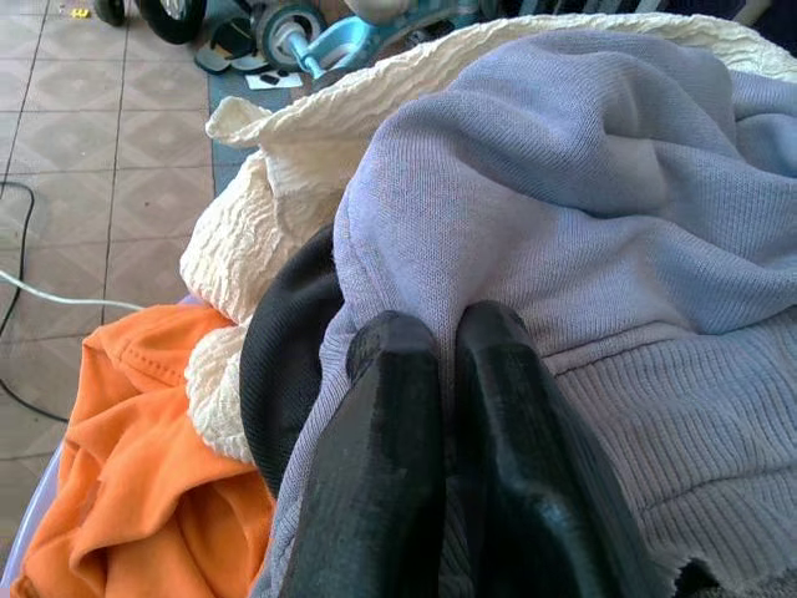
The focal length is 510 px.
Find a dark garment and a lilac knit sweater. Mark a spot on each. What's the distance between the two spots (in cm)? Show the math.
Dark garment: pixel (280, 363), depth ≈ 10.7 cm
Lilac knit sweater: pixel (587, 162), depth ≈ 11.1 cm
Difference across the image ≈ 7.9 cm
Depth difference = 11.1 - 10.7 = 0.4 cm
Distance = √(difference across the image² + depth difference²) = √(7.9² + 0.4²) = 7.9 cm
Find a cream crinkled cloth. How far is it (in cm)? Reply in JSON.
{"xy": [318, 136], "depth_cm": 13.8}
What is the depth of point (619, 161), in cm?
11.6
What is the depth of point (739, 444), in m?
0.09
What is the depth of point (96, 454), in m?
0.15
